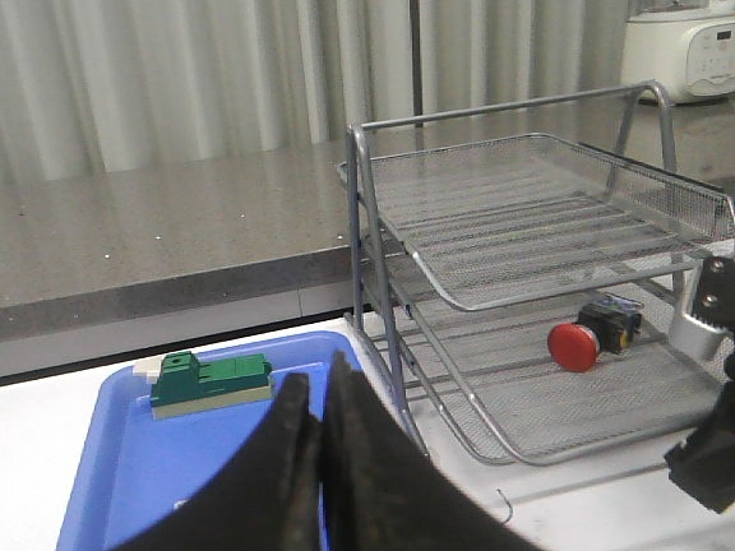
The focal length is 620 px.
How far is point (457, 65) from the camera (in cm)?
130.8
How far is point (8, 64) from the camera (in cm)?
111.5
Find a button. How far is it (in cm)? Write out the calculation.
Position in the image: (592, 337)
Edges: (548, 347), (599, 347)
Size in the image = 599 - 548 = 51 px
Real size ≈ 4.9 cm
Distance from the camera = focal length * real size / size in the image = 620 * 4.9 / 51 = 59.6 cm
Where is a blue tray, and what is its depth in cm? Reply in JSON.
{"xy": [135, 468], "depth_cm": 55.7}
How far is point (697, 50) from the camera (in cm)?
117.5
